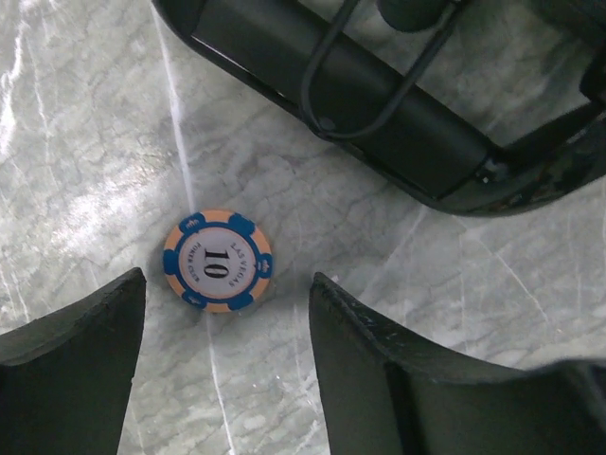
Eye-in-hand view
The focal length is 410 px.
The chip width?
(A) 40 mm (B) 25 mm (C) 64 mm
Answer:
A
